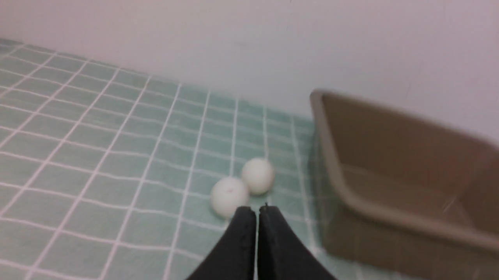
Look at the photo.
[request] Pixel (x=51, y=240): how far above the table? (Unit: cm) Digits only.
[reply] 0.0
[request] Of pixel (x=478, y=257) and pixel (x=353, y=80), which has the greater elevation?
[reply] pixel (x=353, y=80)
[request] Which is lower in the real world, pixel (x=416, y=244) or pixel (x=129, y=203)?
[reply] pixel (x=129, y=203)
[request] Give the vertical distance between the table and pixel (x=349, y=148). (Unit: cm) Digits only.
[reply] 3.0
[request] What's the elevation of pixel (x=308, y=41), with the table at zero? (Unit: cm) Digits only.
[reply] 12.6
